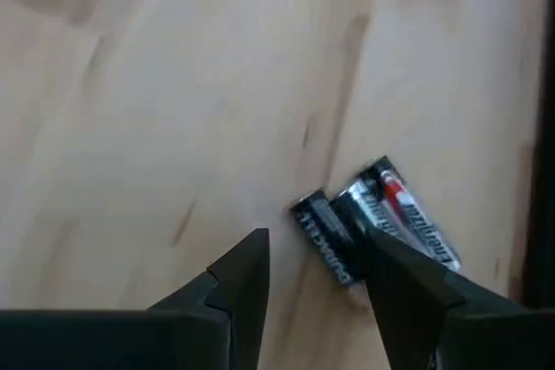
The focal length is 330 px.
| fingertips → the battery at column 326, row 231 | 0.6 cm |
